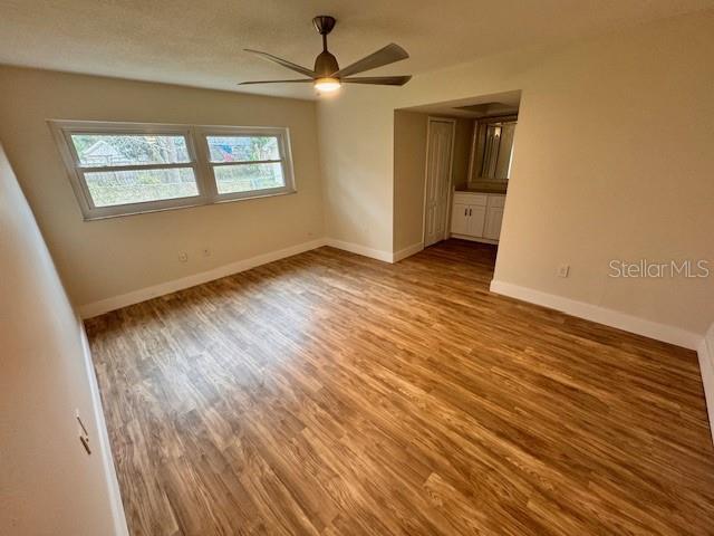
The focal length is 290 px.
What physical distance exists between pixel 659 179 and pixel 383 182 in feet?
9.06

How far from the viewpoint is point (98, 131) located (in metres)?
2.91

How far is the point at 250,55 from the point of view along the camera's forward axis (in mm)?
2402

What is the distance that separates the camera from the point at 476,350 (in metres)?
2.45

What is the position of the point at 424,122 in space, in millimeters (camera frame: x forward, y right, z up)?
(4133, 977, 2108)

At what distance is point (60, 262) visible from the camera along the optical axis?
2885mm

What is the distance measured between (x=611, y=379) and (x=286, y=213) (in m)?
4.31

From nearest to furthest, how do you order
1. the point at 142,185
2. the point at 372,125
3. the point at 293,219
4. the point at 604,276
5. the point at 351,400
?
1. the point at 351,400
2. the point at 604,276
3. the point at 142,185
4. the point at 372,125
5. the point at 293,219

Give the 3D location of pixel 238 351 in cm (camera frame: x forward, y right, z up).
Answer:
(254, -106, -74)

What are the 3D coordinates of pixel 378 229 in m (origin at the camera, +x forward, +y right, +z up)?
(4.38, 0.33, 0.59)

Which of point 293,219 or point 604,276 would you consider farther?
point 293,219

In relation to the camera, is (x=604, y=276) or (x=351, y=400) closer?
(x=351, y=400)

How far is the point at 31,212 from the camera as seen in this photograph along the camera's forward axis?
2.53m

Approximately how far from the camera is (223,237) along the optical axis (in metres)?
4.01

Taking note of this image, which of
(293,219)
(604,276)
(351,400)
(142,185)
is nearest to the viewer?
(351,400)

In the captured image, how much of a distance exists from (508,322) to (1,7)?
4.12 m

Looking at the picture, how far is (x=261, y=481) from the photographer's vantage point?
5.01ft

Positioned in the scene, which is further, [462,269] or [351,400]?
[462,269]

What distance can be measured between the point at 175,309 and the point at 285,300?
47.9 inches

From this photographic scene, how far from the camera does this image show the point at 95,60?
2.38 meters

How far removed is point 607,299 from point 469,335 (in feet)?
4.45

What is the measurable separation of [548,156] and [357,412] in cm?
279

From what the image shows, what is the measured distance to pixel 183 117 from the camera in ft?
11.1
